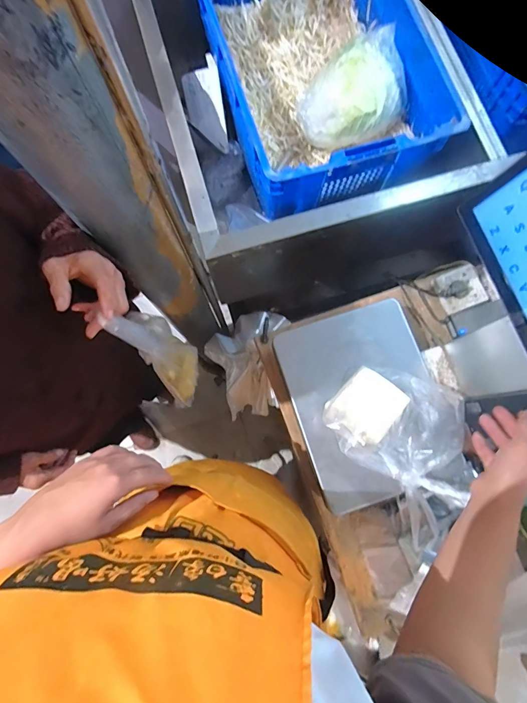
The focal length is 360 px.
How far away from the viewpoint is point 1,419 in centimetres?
51.6

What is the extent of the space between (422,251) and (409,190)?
2.615 ft

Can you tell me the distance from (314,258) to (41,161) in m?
0.907

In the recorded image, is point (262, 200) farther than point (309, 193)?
Yes

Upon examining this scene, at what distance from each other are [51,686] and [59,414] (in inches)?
19.26

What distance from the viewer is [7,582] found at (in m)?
0.257

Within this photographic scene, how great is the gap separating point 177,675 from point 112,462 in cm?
24.0

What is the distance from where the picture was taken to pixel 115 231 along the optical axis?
457 millimetres

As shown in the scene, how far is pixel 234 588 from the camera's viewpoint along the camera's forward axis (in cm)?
26.5

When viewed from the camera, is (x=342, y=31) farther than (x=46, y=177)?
Yes

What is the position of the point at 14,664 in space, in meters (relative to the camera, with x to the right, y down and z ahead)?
(-0.138, 0.174, 0.202)

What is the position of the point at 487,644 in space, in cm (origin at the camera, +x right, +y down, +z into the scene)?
(21.0, 27.4, 34.2)

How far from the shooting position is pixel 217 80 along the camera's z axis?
2.857ft

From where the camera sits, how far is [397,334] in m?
0.696

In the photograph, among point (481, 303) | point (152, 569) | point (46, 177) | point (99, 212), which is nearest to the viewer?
point (152, 569)

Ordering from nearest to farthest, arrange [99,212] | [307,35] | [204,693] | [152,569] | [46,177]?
[204,693] → [152,569] → [46,177] → [99,212] → [307,35]

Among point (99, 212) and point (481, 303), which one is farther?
point (481, 303)

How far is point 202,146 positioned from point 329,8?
467mm

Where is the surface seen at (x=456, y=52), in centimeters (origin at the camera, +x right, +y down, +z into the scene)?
(41.4, -64.2, 78.3)

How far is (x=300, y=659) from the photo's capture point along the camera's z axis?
22.8 centimetres

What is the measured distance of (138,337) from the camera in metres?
0.521

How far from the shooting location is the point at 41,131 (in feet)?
0.982

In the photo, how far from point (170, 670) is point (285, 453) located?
1.229 m
